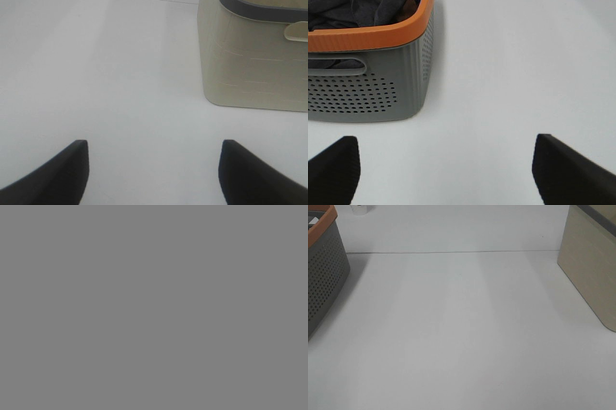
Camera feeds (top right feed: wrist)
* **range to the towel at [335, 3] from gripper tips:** 424 millimeters.
